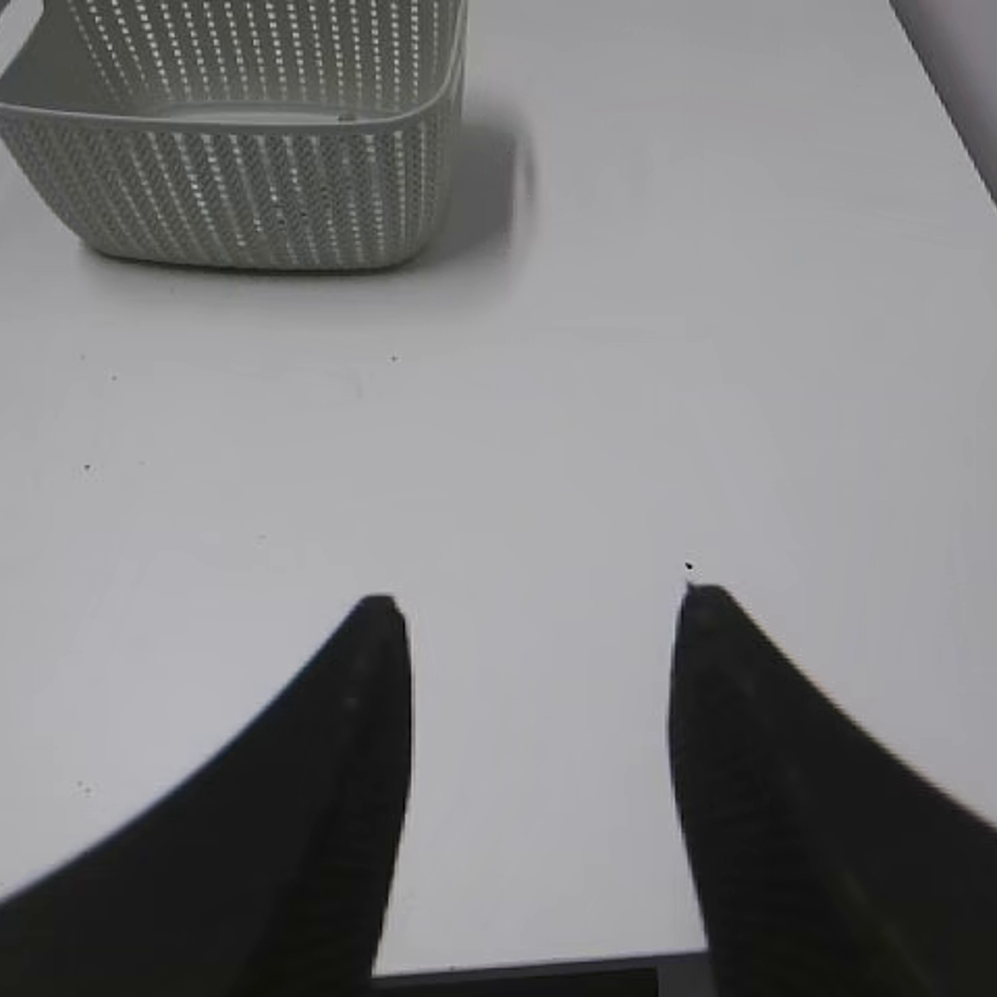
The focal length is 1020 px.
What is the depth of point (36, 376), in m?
0.445
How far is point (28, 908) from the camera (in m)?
0.063
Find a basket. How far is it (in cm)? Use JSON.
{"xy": [204, 133], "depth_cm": 41.1}
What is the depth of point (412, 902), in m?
0.315
